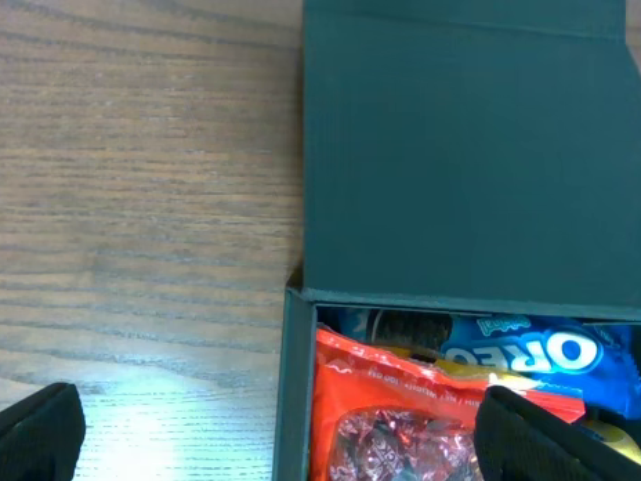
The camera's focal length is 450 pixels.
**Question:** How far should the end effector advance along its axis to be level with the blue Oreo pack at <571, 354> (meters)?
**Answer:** Close to 0.113 m.

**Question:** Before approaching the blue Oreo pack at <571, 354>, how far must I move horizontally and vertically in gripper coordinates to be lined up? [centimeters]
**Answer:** Move 15.4 cm to the right and 7.9 cm down.

